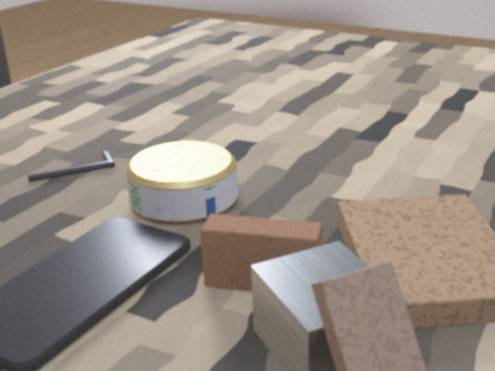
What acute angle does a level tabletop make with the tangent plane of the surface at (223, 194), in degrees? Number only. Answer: 90
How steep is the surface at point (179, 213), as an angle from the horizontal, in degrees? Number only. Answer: 90
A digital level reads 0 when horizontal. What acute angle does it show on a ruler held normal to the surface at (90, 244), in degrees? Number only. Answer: 90
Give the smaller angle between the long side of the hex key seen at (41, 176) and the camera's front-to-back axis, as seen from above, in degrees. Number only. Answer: 69
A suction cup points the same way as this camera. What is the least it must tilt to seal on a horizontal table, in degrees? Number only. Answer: 64
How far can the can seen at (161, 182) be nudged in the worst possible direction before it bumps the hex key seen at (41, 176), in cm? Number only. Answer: 5.3
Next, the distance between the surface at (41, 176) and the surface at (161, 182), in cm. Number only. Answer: 14.4
